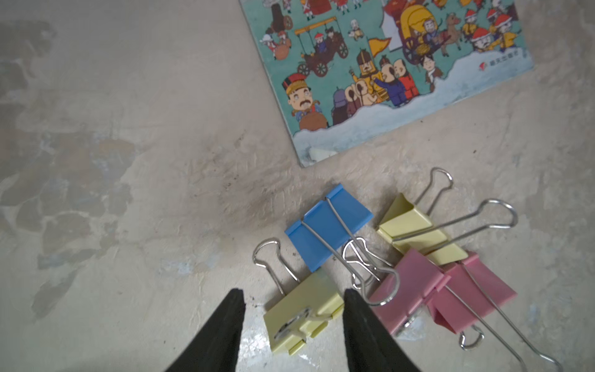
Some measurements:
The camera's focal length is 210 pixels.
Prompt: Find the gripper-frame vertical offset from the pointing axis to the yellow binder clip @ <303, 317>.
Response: down: 3.9 centimetres

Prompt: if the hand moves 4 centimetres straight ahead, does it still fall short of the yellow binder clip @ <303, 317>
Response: no

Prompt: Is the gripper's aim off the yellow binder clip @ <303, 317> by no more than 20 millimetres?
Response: no

